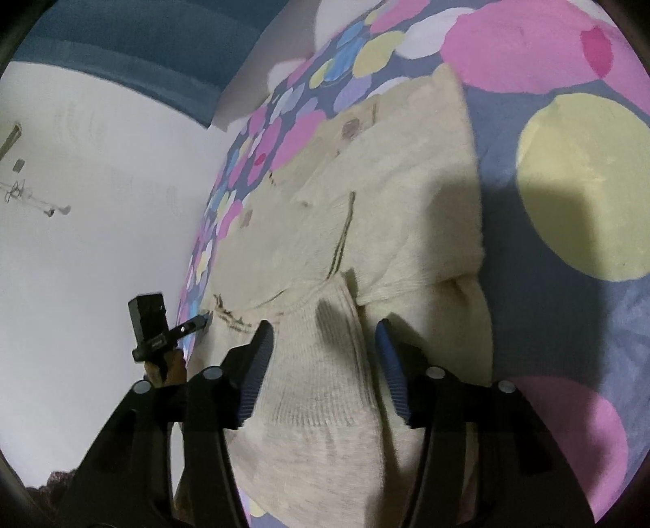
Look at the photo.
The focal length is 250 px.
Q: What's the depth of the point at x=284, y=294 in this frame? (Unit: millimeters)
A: Around 207 millimeters
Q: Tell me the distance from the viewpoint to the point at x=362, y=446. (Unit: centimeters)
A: Around 9.8 centimeters
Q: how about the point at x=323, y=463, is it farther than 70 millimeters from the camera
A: Yes
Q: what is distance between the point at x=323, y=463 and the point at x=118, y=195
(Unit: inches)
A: Around 57.4 inches
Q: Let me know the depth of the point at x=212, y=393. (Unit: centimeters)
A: Around 6.6 centimeters
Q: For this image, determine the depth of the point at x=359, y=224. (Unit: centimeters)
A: Around 16.1 centimeters
